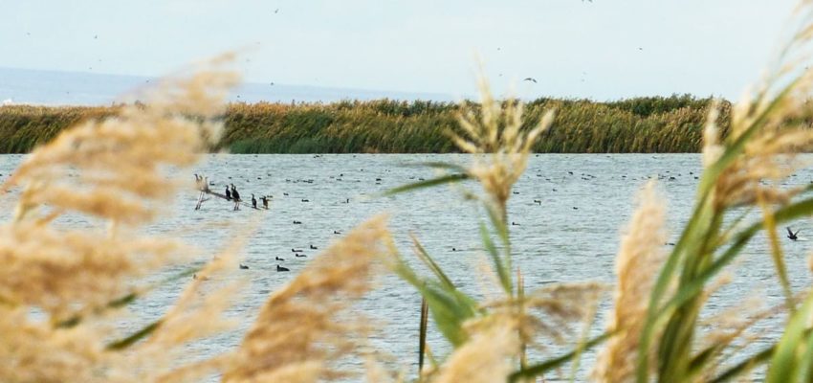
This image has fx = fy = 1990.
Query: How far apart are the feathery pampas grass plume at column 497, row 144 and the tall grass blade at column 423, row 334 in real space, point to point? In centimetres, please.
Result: 66.5 centimetres
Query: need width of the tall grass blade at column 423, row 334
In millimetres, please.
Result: 16 millimetres
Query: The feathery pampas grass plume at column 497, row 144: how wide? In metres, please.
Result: 0.178 metres
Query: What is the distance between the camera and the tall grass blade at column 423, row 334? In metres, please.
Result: 4.239 metres
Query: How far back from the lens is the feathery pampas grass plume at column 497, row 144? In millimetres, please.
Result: 3720 millimetres
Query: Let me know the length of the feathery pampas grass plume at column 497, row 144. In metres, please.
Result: 0.270 metres
